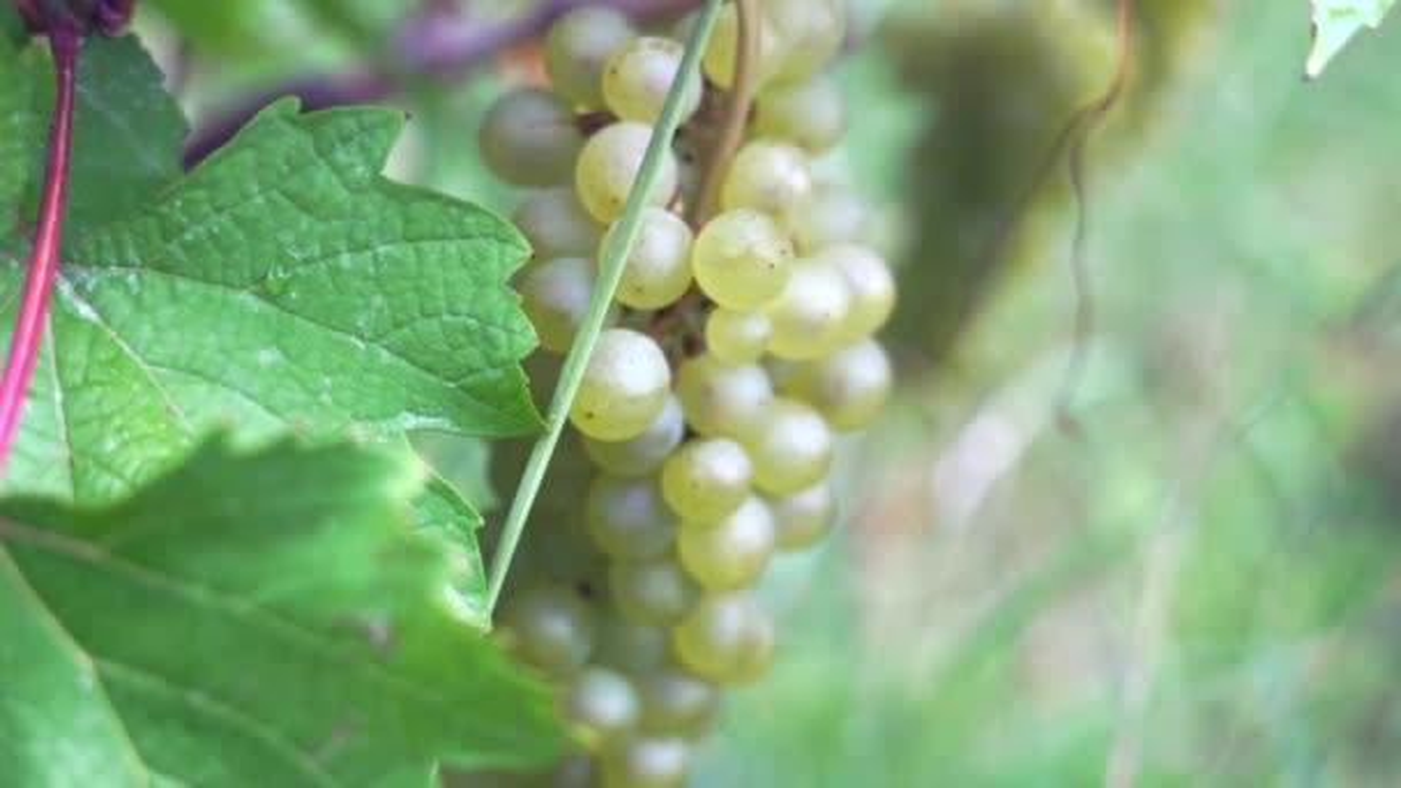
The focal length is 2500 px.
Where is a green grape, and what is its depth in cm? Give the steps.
Position in the image: (621, 385)
Endpoints: (597, 438), (646, 335)
Apparent size = sqrt((646 - 597)^2 + (438 - 335)^2) = 114 px
Actual size: about 1.5 cm
Distance = focal length * actual size / apparent size = 2500 * 1.5 / 114 = 32.9 cm
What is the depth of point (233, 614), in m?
0.268
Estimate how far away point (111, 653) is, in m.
0.273
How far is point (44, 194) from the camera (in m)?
0.321
